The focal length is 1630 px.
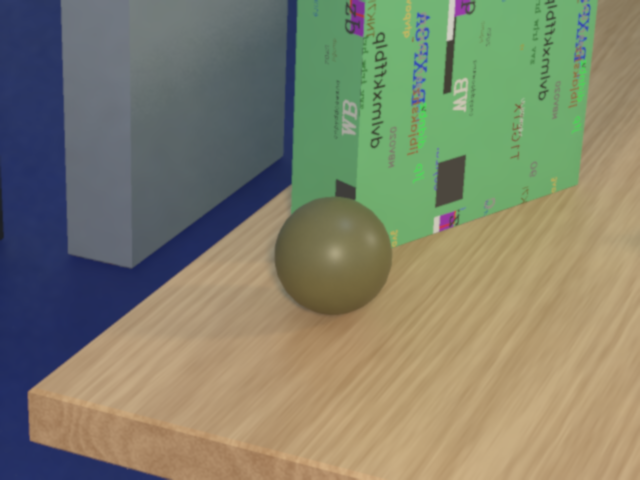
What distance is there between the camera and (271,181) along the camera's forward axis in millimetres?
3045

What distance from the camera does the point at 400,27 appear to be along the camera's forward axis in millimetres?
865

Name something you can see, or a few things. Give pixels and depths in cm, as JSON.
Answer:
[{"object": "ball", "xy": [333, 255], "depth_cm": 80.4}]

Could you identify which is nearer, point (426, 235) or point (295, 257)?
point (295, 257)

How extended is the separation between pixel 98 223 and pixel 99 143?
5.51 inches

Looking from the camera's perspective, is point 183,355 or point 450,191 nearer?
point 183,355

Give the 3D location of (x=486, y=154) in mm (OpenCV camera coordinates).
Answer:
(97, -50, 949)

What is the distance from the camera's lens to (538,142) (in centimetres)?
97.8

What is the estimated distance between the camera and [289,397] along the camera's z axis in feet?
2.49

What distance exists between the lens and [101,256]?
267.9 centimetres

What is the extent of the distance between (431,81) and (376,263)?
0.436ft

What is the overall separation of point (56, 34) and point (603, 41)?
2.70 m

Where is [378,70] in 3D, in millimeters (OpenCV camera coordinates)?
(31, -90, 865)

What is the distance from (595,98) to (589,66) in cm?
19.5

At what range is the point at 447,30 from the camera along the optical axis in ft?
2.92

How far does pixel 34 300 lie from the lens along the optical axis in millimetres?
2548

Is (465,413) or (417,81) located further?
(417,81)

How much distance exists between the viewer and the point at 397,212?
2.994 feet
